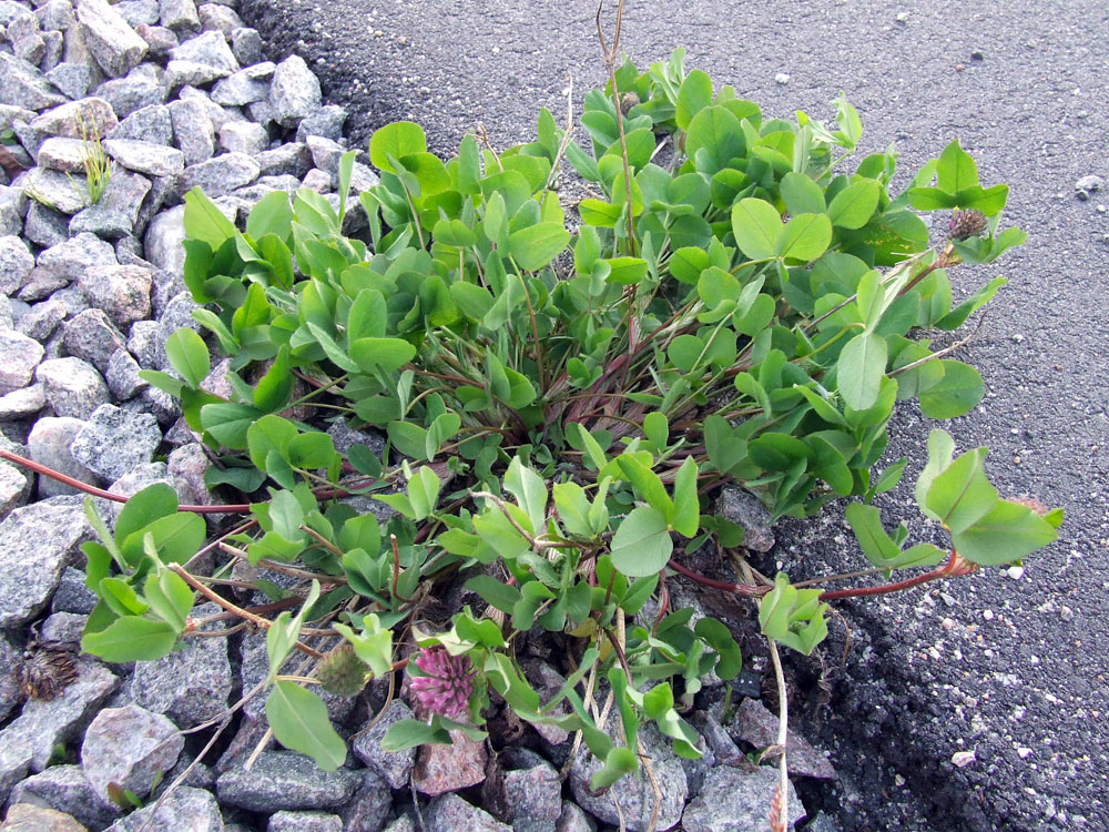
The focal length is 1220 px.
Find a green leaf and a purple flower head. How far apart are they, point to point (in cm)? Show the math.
Green leaf: at (1004, 535), depth ≈ 43.7 cm
Purple flower head: at (443, 681), depth ≈ 50.1 cm
Offset in the image plane ≈ 21.7 cm
Depth offset = 50.1 - 43.7 = 6.4 cm
Distance = √(offset in the image plane² + depth offset²) = √(21.7² + 6.4²) = 22.6 cm
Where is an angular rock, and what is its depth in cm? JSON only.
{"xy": [285, 784], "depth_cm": 50.5}
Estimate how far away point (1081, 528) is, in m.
0.592
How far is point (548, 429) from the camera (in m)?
0.609
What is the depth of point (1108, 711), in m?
0.532
